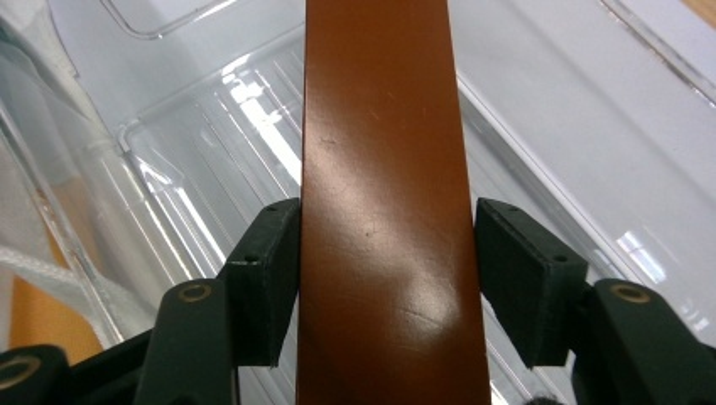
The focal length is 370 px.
Find the distance between the point at (54,36) and the camera.
Options: 8 cm | 18 cm
Answer: 18 cm
Which one is less deep in the scene, the point at (576,299) or the point at (444,76)?
Options: the point at (444,76) | the point at (576,299)
Answer: the point at (576,299)
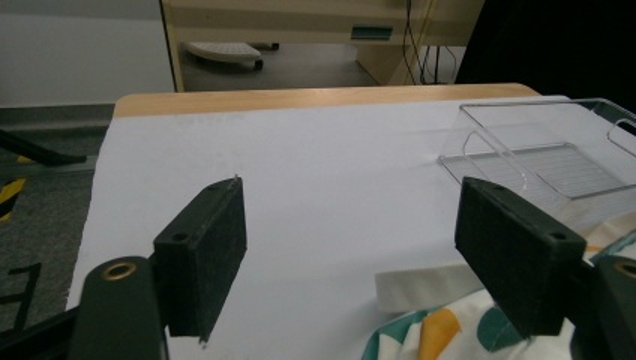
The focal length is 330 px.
Find the distance between the point at (32,29) and the camera.
Options: 49 cm | 106 cm | 228 cm
Answer: 106 cm
Which one is less deep in the scene, the point at (21,243) or the point at (449,66)?
Options: the point at (21,243) | the point at (449,66)
Answer: the point at (21,243)
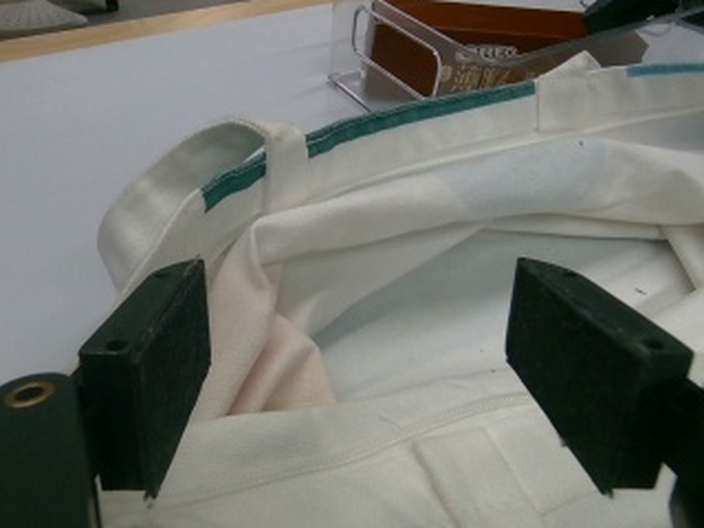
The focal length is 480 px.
Find the distance between the point at (25,304) and the camera.
Options: 21 cm | 12 cm | 6 cm | 37 cm
Answer: 21 cm
Which one is less deep in the scene, the point at (260,181) or the point at (69,436)?
Options: the point at (69,436) | the point at (260,181)
Answer: the point at (69,436)
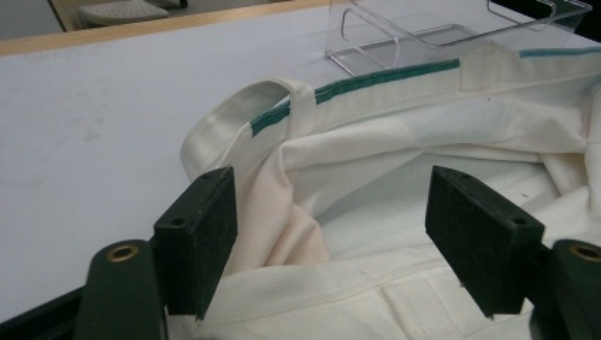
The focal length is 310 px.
Find the distance between the point at (421,138) and the camera.
Options: 39 cm | 20 cm | 77 cm
Answer: 20 cm
Which one is less deep in the scene, the point at (485,165) or the point at (237,53)?
Options: the point at (237,53) | the point at (485,165)
Answer: the point at (485,165)
